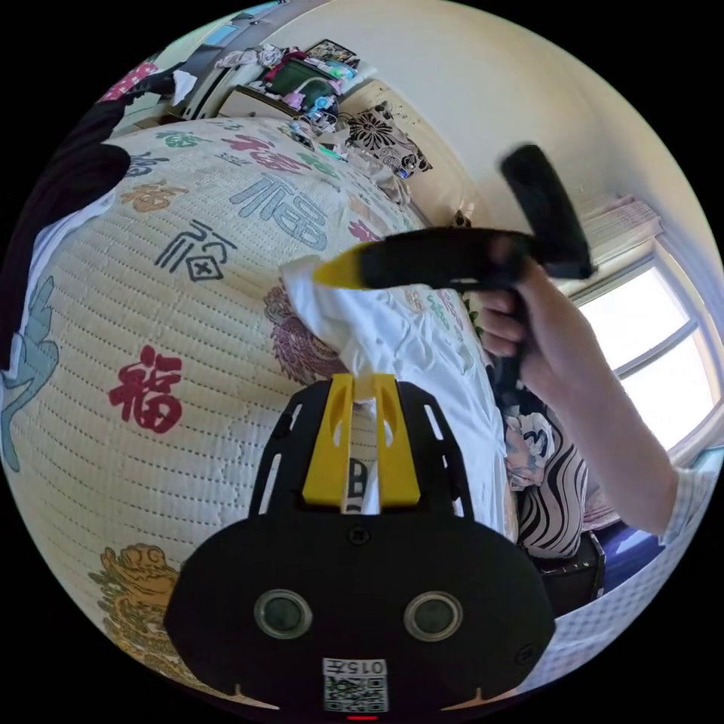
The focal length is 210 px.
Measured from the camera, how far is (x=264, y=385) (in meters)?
0.142

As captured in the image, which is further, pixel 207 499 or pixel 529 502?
pixel 529 502

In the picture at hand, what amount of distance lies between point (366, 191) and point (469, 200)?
1.408m

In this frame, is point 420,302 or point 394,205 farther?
point 394,205

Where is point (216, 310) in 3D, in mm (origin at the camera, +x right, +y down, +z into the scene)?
(-110, -44, 130)

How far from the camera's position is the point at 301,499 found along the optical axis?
61mm

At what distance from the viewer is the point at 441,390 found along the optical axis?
1.140 feet

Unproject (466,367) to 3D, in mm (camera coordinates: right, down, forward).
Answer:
(265, -6, 523)

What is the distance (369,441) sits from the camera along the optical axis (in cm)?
19.0

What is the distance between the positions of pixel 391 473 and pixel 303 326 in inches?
6.04

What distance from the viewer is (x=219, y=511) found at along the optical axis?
9.0cm

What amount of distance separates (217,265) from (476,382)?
2.044ft

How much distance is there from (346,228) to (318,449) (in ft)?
1.328

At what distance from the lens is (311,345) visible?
0.606 feet

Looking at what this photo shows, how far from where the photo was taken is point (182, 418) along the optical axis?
0.311 feet

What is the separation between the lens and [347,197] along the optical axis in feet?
1.444

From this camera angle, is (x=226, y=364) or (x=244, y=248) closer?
(x=226, y=364)
